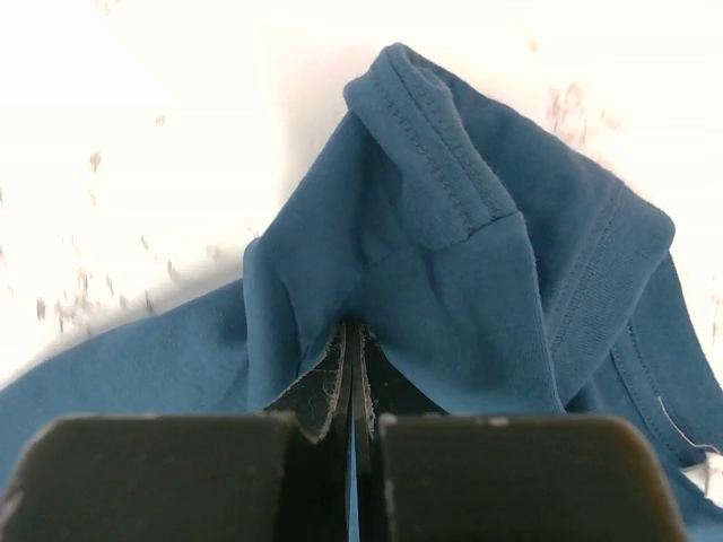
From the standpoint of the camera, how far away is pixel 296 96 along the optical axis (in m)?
0.142

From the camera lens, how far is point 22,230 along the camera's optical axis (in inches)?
5.96

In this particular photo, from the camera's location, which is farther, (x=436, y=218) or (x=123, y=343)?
(x=123, y=343)

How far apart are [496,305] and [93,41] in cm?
15.2

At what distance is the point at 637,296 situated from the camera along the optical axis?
0.445 ft

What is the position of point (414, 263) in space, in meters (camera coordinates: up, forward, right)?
(0.003, 0.136, 0.017)

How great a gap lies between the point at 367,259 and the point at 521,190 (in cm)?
5.2

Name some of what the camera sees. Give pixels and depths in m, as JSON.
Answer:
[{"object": "shirt", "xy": [452, 260], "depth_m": 0.129}]

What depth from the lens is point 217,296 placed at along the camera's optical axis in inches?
5.74

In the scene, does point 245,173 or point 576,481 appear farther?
point 245,173

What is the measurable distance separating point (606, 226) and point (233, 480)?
0.440 ft

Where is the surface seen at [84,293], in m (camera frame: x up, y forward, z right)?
(-0.007, 0.154, -0.097)

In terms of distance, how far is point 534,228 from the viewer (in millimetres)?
135

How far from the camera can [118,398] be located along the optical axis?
0.496ft

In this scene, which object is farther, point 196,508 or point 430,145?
point 430,145

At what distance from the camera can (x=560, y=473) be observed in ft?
0.104

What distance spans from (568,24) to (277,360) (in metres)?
0.139

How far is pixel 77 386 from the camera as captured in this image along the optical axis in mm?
152
